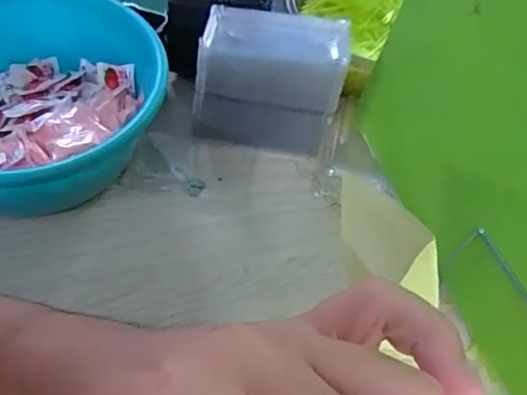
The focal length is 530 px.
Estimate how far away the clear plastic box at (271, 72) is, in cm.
55.9
